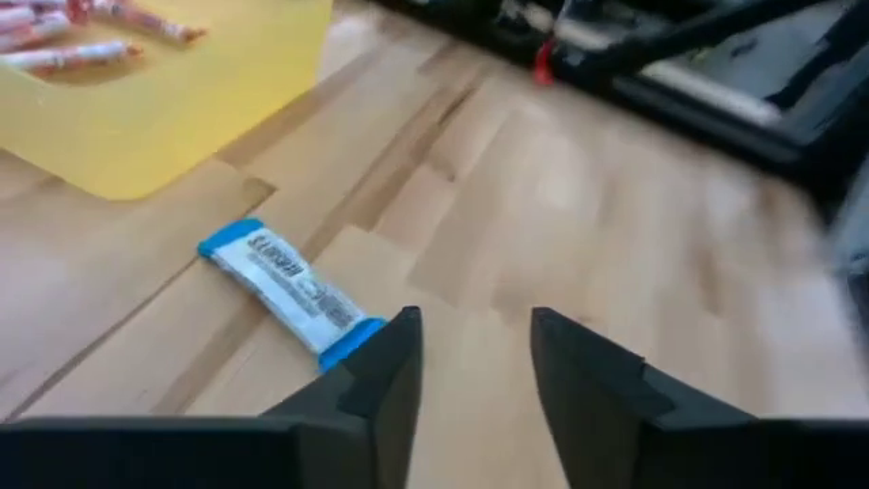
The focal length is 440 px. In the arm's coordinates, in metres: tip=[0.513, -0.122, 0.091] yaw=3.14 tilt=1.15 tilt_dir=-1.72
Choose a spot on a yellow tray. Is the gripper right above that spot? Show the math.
Yellow tray: pixel (116, 127)
Spot straight below the gripper: (397, 450)
Gap right in the picture: about -0.142 m
Gap up in the picture: about 0.107 m
Picture right, in the arm's axes = (cos(yaw), sin(yaw)) = (cos(3.14), sin(3.14)) = (-1.000, 0.002)
Picture up, in the arm's axes = (-sin(yaw), cos(yaw)) = (-0.002, -1.000)
Move = gap right * picture right + gap up * picture up = -0.142 * (-1.000, 0.002) + 0.107 * (-0.002, -1.000) = (0.142, -0.107) m
New position = tip + move = (0.513, -0.122) + (0.142, -0.107) = (0.655, -0.229) m
Length of the move = sqrt(0.142^2 + (-0.107)^2) = 0.178 m
Lined up (within 0.02 m)? 0.178 >= 0.02, so no
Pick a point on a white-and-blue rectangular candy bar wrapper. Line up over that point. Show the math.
White-and-blue rectangular candy bar wrapper: pixel (318, 313)
Spot straight below the gripper: (397, 450)
Gap right in the picture: about -0.040 m
Gap up in the picture: about 0.048 m
Picture right, in the arm's axes = (cos(yaw), sin(yaw)) = (cos(3.14), sin(3.14)) = (-1.000, 0.002)
Picture up, in the arm's axes = (-sin(yaw), cos(yaw)) = (-0.002, -1.000)
Move = gap right * picture right + gap up * picture up = -0.040 * (-1.000, 0.002) + 0.048 * (-0.002, -1.000) = (0.040, -0.048) m
New position = tip + move = (0.513, -0.122) + (0.040, -0.048) = (0.553, -0.170) m
Length of the move = sqrt(0.040^2 + (-0.048)^2) = 0.062 m
Lined up before the move (within 0.02 m)? 0.062 >= 0.02, so no
